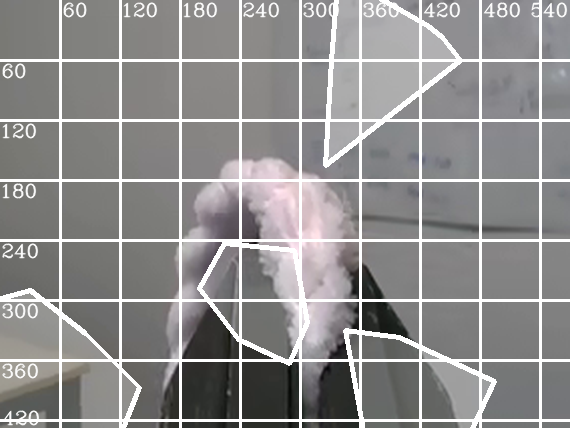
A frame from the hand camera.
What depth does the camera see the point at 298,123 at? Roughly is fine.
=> 1.4 meters
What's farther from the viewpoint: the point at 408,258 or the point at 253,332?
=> the point at 408,258
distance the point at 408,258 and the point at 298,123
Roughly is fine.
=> 0.3 meters
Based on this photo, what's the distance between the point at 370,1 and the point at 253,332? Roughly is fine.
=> 1.3 meters
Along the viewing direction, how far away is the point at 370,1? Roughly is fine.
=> 1.4 meters
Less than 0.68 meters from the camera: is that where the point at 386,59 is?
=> no
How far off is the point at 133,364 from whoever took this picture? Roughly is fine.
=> 1.7 meters
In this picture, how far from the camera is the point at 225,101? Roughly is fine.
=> 1.5 meters
